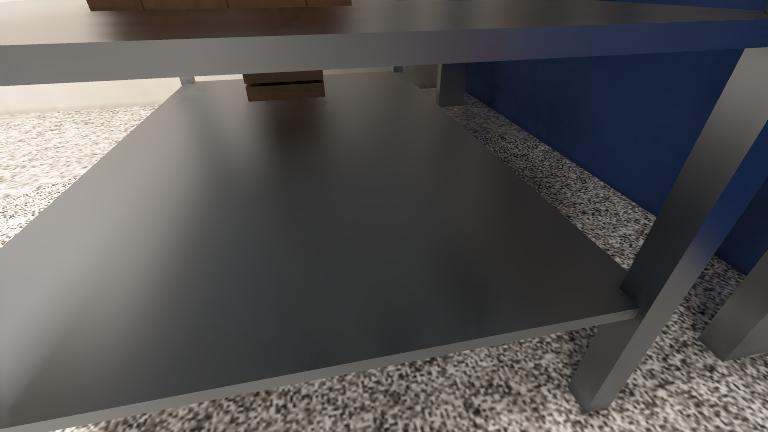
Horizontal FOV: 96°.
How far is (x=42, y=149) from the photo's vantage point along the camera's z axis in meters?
2.330

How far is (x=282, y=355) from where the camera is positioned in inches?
23.81

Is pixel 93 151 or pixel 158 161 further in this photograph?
pixel 93 151

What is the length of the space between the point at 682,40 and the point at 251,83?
177.9cm

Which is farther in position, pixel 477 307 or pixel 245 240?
pixel 245 240

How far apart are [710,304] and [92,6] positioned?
6.011ft

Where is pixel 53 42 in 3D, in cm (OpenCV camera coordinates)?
(-27.0, -14.1, 28.3)

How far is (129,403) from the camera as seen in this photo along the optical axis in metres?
0.538

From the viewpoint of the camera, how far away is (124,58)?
29.2 centimetres

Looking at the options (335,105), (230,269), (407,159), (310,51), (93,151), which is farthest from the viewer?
(93,151)

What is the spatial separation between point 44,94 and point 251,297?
3620 millimetres

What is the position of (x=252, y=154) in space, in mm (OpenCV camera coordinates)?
(-497, -233, 1311)

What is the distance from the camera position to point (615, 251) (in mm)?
1411

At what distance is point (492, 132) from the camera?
252.2cm

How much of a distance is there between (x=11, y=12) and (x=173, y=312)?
587 millimetres

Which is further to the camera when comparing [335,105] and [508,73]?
[508,73]

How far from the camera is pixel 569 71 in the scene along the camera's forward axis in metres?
2.039

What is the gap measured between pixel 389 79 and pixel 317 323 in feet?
6.480

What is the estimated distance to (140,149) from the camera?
135.9 cm

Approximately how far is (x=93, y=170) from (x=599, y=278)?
1578 mm

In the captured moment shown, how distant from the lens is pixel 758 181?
523 millimetres

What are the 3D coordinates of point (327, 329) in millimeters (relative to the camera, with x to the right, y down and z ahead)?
(-106, 213, 649)

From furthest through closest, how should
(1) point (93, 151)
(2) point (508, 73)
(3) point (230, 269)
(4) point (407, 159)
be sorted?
1. (2) point (508, 73)
2. (1) point (93, 151)
3. (4) point (407, 159)
4. (3) point (230, 269)
